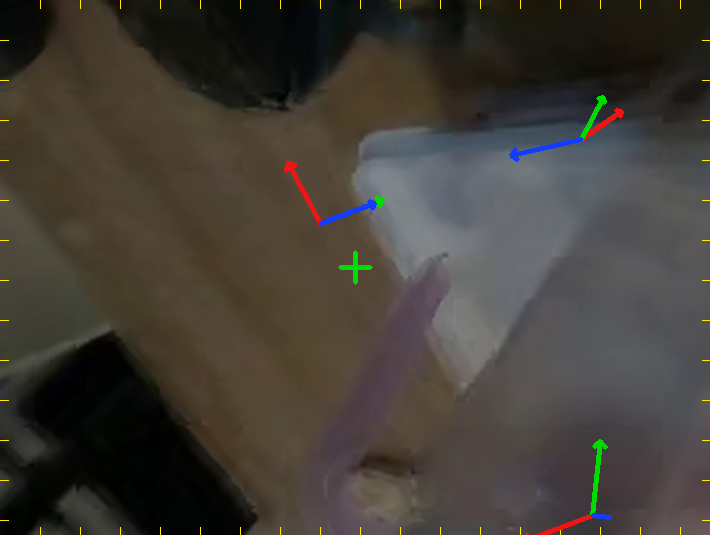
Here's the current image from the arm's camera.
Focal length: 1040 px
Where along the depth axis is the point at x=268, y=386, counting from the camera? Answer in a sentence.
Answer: Along the camera's viewing axis, the point at x=268, y=386 is 572 millimeters out.
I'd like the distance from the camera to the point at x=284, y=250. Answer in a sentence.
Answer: The distance between the lens and the point at x=284, y=250 is 468 millimeters.
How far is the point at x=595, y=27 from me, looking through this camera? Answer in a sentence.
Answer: The z-distance from the camera to the point at x=595, y=27 is 280 millimeters.
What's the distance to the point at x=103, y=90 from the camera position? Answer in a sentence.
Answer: Seen from the camera, the point at x=103, y=90 lies at a depth of 495 millimeters.
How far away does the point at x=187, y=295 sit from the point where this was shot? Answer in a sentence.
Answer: The estimated depth of the point at x=187, y=295 from the camera is 566 millimeters.
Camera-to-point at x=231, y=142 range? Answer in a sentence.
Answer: The z-distance from the camera to the point at x=231, y=142 is 448 millimeters.
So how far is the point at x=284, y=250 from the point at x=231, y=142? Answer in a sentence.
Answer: The direct distance between the point at x=284, y=250 and the point at x=231, y=142 works out to 53 millimeters.
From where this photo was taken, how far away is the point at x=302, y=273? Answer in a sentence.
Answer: From where the picture was taken, the point at x=302, y=273 is about 469 millimeters away.
